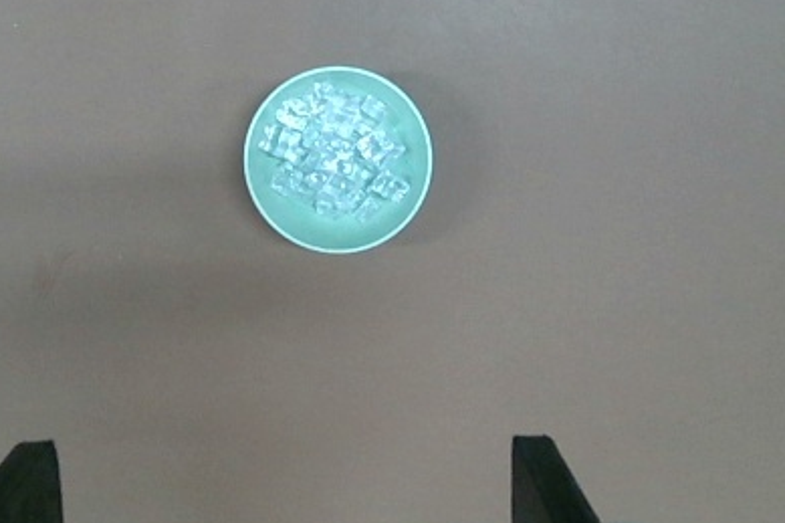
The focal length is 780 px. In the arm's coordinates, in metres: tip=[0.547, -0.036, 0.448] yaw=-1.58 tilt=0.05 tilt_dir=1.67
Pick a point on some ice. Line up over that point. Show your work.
Ice: at (338, 156)
Spot straight below the gripper: (348, 178)
Offset right in the picture ≈ -0.007 m
Offset up in the picture ≈ 0.017 m
Picture right, in the arm's axes = (cos(yaw), sin(yaw)) = (cos(-1.58), sin(-1.58)) = (-0.009, -1.000)
Picture up, in the arm's axes = (-sin(yaw), cos(yaw)) = (1.000, -0.009)
Move = offset right × picture right + offset up × picture up = -0.007 × (-0.009, -1.000) + 0.017 × (1.000, -0.009) = (0.017, 0.007) m
New position = tip + move = (0.547, -0.036) + (0.017, 0.007) = (0.564, -0.029) m
Length of the move = √(0.017² + 0.007²) = 0.018 m
Lined up to begin with (within 0.02 m)? 0.018 < 0.02, so yes
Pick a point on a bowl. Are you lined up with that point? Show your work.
Bowl: at (263, 188)
Spot straight below the gripper: (348, 178)
Offset right in the picture ≈ -0.063 m
Offset up in the picture ≈ -0.006 m
Picture right, in the arm's axes = (cos(yaw), sin(yaw)) = (cos(-1.58), sin(-1.58)) = (-0.009, -1.000)
Picture up, in the arm's axes = (-sin(yaw), cos(yaw)) = (1.000, -0.009)
Move = offset right × picture right + offset up × picture up = -0.063 × (-0.009, -1.000) + (-0.006) × (1.000, -0.009) = (-0.005, 0.063) m
New position = tip + move = (0.547, -0.036) + (-0.005, 0.063) = (0.542, 0.027) m
Length of the move = √((-0.005)² + 0.063²) = 0.063 m
Lined up (within 0.02 m)? 0.063 ≥ 0.02, so no
